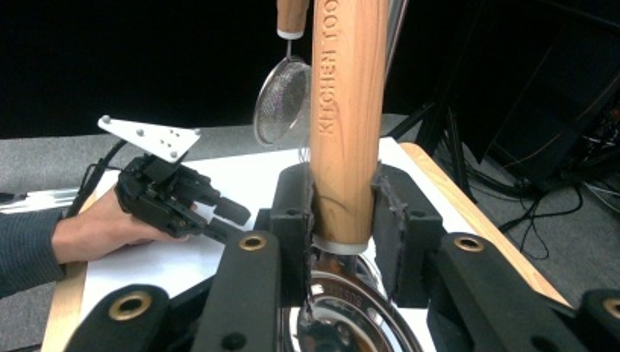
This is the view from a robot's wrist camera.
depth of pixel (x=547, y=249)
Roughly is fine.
1286mm.

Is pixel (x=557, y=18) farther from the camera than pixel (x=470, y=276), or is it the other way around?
Pixel (x=557, y=18).

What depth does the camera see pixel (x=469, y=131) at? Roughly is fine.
1452mm.

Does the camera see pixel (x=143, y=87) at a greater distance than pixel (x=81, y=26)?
Yes.

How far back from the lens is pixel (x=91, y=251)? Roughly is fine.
341mm.

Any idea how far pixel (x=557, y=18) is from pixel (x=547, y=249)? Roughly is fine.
838mm.

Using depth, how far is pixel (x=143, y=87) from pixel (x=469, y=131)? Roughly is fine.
1344mm.

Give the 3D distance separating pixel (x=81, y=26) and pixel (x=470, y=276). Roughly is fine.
1292mm.

